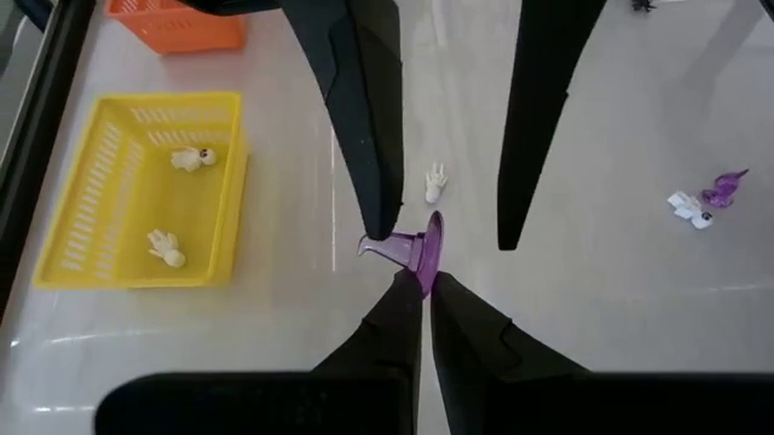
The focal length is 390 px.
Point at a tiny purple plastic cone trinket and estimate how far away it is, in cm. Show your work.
Pixel: (718, 195)
Opposite edges: (708, 204), (748, 170)
Size in pixels = sqrt((748 - 708)^2 + (204 - 170)^2) = 52 px
Actual size ≈ 4.3 cm
Distance = focal length * actual size / size in pixels = 390 * 4.3 / 52 = 32.2 cm
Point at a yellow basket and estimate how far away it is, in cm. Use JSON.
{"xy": [130, 197], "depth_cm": 31.6}
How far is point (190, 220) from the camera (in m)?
0.32
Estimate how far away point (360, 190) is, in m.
0.10
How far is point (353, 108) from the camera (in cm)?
9.0
